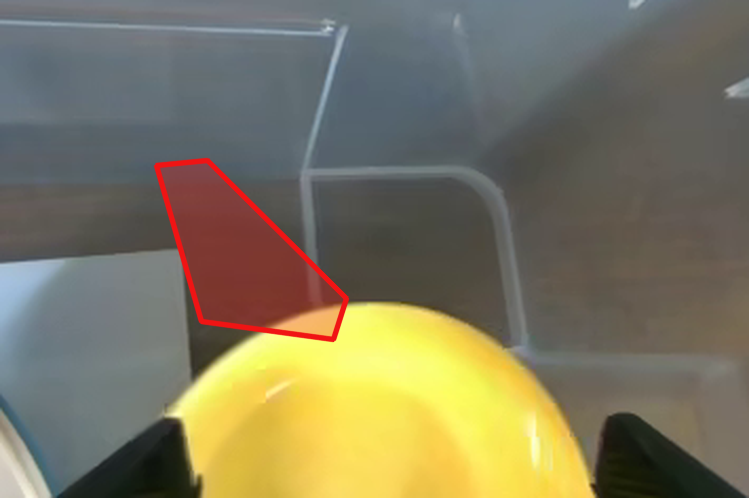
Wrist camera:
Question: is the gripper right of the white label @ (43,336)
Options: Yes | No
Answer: Yes

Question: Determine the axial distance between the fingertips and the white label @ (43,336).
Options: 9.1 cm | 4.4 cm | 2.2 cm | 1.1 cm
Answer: 9.1 cm

